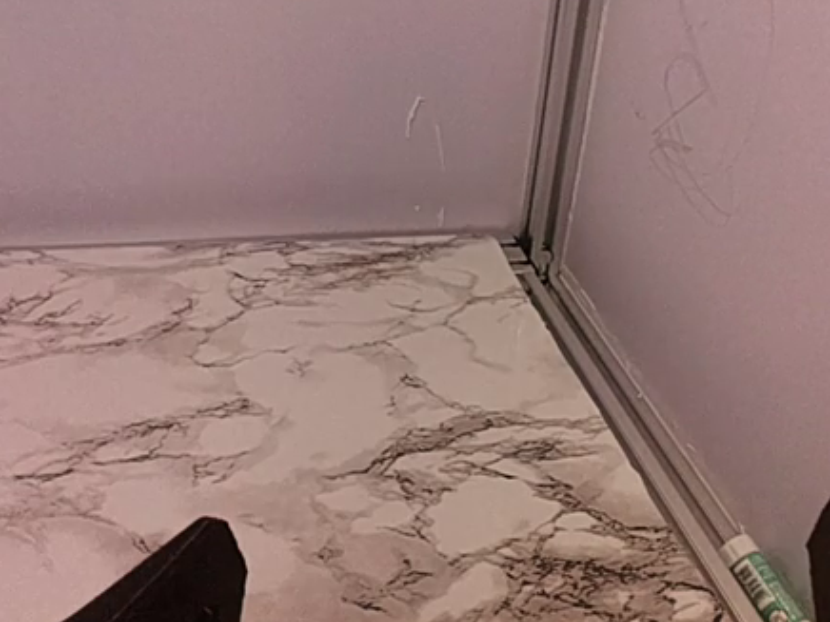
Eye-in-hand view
Listing them left to right as the camera sees them, which should I name first, the aluminium rail seen at (642, 406) or the small white-and-green tube seen at (768, 592)? -> The aluminium rail.
A person stands opposite the camera, facing it. Is 'reach right from the aluminium rail seen at (642, 406)' the right advice for getting the small white-and-green tube seen at (768, 592)? -> No.
If each object's y is its pixel distance from the top edge of the image, which is farther from zero, the aluminium rail seen at (642, 406) or the small white-and-green tube seen at (768, 592)? -> The small white-and-green tube.
